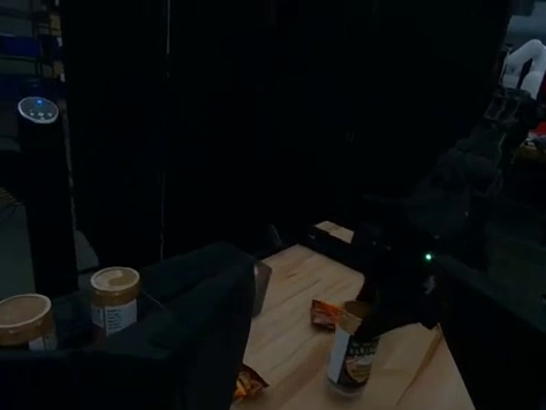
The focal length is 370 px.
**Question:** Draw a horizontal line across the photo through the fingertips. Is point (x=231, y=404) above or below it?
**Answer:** Point (x=231, y=404) appears below the fingertips in the photo.

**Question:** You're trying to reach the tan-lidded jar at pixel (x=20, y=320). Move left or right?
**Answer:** Should be left.

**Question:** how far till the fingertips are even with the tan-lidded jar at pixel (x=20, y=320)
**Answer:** About 0.230 m.

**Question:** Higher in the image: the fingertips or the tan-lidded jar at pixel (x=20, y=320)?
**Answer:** In the image, the fingertips appear higher than the tan-lidded jar at pixel (x=20, y=320).

